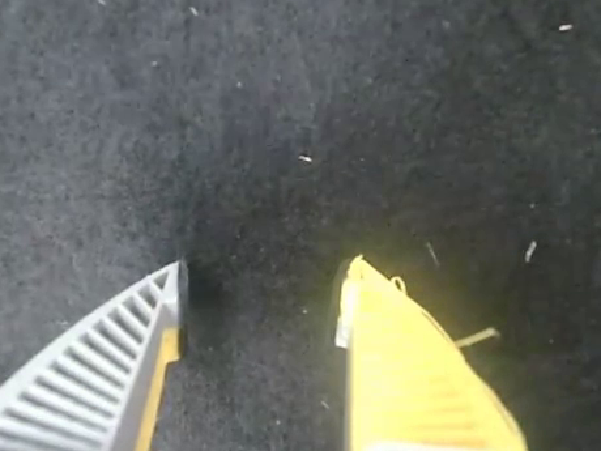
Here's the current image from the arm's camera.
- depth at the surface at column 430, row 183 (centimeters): 12
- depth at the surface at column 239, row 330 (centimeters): 12
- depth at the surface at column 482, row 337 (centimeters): 13
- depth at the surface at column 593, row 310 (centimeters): 13
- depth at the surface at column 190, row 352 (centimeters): 12
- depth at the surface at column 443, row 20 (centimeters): 11
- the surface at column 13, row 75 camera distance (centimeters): 10
